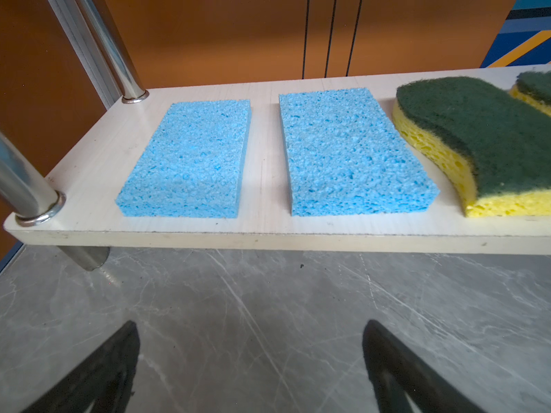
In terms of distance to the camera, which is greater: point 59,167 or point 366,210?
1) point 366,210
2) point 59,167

2) point 59,167

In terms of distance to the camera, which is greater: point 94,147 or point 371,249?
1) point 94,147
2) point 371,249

1) point 94,147

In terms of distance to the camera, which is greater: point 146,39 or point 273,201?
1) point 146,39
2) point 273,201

1) point 146,39

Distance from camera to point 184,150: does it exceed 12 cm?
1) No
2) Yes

2) Yes

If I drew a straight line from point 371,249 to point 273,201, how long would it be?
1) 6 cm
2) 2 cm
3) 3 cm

1) 6 cm

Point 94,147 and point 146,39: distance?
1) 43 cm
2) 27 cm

2) 27 cm

